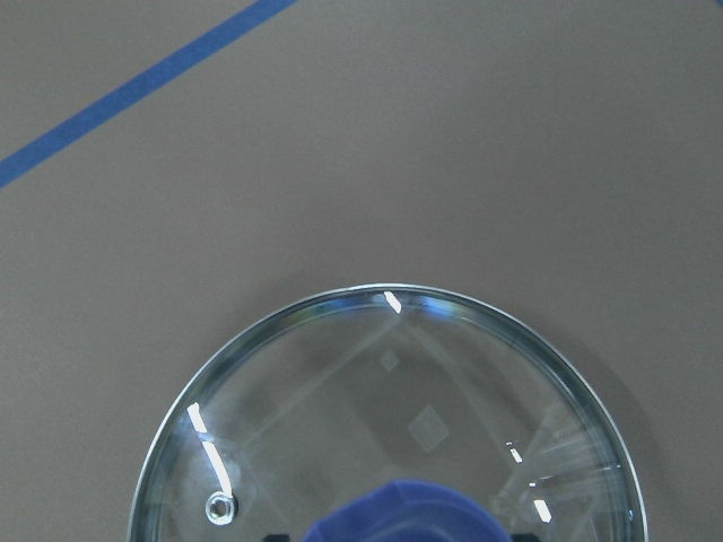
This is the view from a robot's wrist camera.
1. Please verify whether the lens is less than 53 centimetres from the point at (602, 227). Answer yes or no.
Yes
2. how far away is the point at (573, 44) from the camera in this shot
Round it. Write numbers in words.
Twenty-four centimetres
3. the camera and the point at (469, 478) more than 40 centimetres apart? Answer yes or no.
No
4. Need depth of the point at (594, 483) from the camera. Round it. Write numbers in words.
Twenty centimetres
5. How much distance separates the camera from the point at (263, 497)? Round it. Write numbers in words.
Twenty centimetres
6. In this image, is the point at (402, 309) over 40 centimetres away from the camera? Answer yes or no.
No
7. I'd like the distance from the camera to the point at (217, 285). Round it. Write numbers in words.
Twenty-one centimetres
